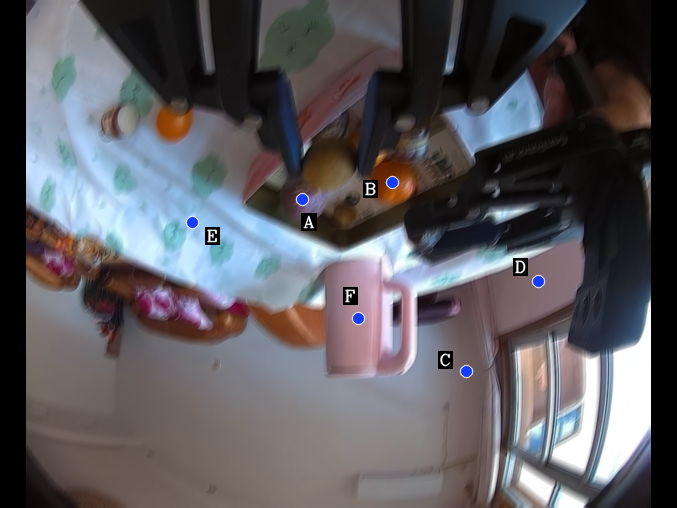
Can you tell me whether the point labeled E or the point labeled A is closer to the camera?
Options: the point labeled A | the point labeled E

the point labeled A

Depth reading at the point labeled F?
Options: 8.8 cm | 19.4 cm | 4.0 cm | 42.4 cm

42.4 cm

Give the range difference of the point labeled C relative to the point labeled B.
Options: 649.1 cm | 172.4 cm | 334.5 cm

172.4 cm

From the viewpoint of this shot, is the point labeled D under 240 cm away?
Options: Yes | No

Yes

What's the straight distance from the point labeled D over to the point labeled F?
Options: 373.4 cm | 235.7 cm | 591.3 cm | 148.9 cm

148.9 cm

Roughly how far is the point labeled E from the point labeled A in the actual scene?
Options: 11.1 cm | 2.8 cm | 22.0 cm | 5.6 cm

22.0 cm

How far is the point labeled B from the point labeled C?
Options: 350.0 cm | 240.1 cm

240.1 cm

